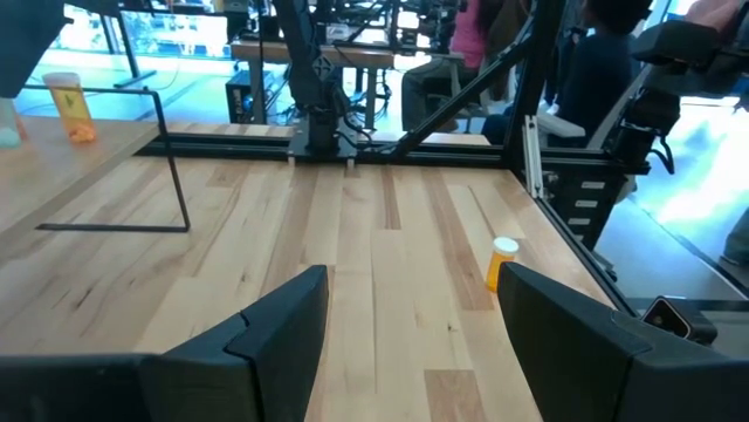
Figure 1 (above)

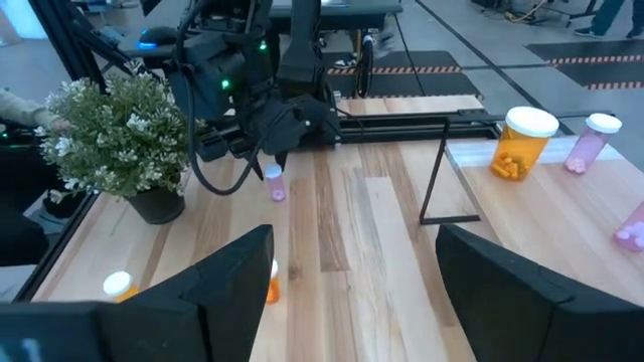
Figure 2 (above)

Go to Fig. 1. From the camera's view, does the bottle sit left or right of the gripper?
Left
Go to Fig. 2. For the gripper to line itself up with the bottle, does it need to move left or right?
Right
